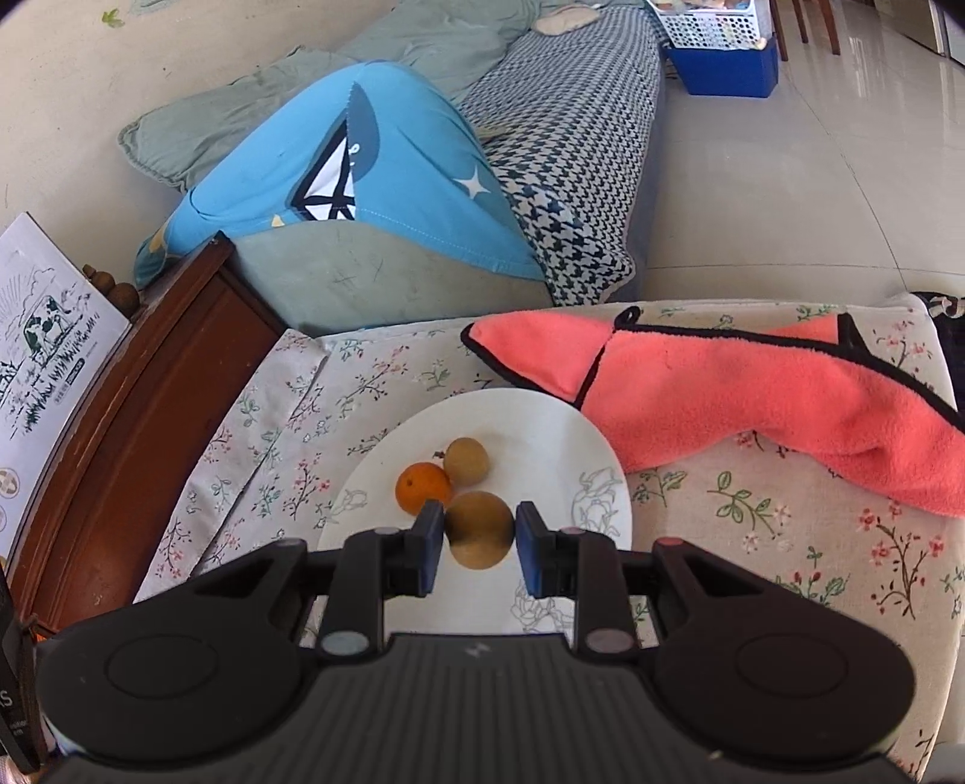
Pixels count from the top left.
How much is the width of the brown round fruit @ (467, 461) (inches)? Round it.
Something like 1 inch.
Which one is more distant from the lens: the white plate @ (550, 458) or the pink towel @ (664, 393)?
It would be the white plate.
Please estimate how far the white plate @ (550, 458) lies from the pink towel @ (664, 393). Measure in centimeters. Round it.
roughly 7 centimeters
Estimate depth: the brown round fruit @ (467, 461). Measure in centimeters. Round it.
Estimated at 25 centimeters.
